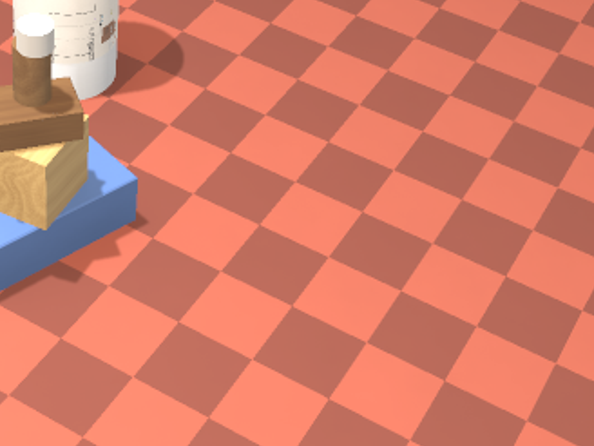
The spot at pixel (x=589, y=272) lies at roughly 100 cm from the camera.
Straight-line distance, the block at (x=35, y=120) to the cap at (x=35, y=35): 6 cm.
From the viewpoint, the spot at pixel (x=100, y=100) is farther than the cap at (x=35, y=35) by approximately 27 cm.
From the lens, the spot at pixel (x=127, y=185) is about 94 cm away.
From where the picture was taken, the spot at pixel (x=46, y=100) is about 85 cm away.
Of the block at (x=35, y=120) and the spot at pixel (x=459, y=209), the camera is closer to the block at (x=35, y=120).
